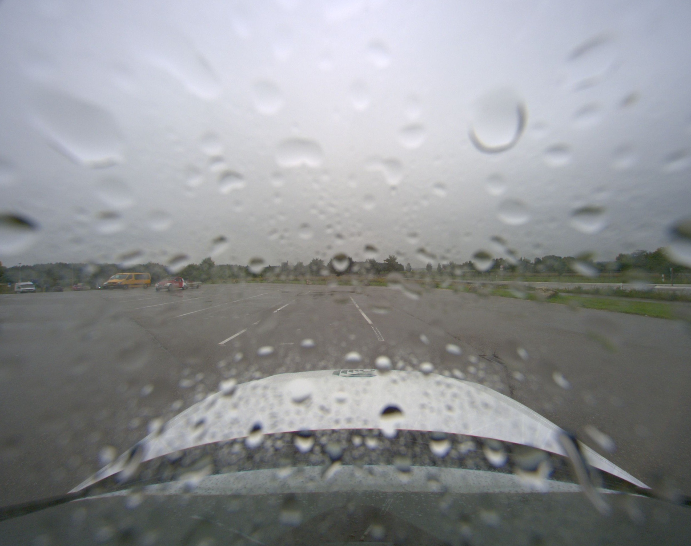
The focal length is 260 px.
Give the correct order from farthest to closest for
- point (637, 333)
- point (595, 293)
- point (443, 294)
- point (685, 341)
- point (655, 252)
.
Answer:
point (655, 252) > point (595, 293) > point (443, 294) > point (637, 333) > point (685, 341)

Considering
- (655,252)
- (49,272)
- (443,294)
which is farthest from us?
(49,272)

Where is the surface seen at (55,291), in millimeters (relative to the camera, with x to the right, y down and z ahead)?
(-78176, 5156, 68565)

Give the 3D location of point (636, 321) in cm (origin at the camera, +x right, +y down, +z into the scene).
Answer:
(762, 133, 690)

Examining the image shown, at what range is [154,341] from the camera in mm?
6095

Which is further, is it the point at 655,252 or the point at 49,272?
the point at 49,272

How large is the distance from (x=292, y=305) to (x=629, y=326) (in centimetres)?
1196

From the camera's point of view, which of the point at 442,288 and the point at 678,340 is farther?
the point at 442,288

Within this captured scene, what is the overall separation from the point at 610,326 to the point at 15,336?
1521 centimetres

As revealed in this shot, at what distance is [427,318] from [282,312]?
5747 mm

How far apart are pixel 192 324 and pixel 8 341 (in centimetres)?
384

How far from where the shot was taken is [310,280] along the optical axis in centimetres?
3895

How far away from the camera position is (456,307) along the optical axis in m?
10.7

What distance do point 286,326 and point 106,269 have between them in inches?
2461

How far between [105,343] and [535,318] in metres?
11.5

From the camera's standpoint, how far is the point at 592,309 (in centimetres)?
913

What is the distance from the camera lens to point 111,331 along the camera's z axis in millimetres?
7293

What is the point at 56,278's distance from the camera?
7603cm

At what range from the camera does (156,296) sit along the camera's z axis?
87.8 feet

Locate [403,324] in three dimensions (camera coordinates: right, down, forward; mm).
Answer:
(1561, 1537, 7649)

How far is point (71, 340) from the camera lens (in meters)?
6.44

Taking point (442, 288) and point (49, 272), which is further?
point (49, 272)

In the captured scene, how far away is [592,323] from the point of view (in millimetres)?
6934
